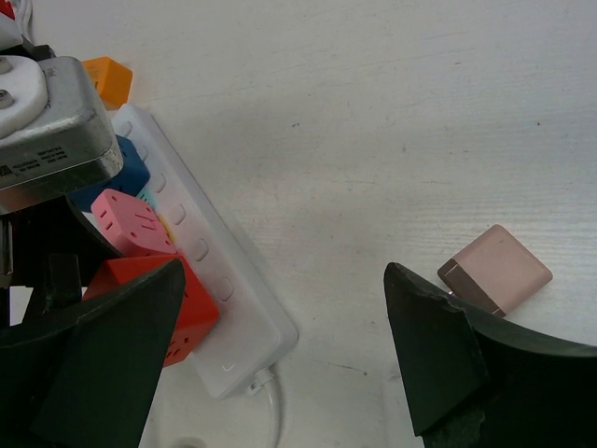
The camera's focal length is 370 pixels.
Operator: Picture the gripper moving 5 centimetres forward the way it points: would its fingertips end up past the pink adapter at [129, 224]? Yes or no?
Robot: No.
Operator: Horizontal direction for moving the pink adapter at [129, 224] to the white power strip at [254, 333]? (left/right)
Robot: Right.
Operator: Tell me if the pink adapter at [129, 224] is up or down from the white power strip at [254, 333] in this photo.
Robot: Up.
Operator: Would a 1 centimetre advance along the gripper axis move the fingertips beyond the level of the white power strip at [254, 333]? Yes or no?
Robot: No.
